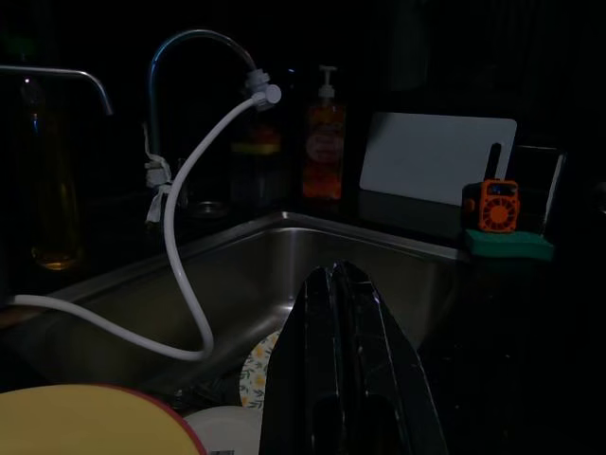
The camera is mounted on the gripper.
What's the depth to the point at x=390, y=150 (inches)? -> approx. 36.4 in
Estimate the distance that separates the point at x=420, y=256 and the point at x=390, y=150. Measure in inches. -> approx. 14.1 in
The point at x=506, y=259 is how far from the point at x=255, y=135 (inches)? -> approx. 19.4 in
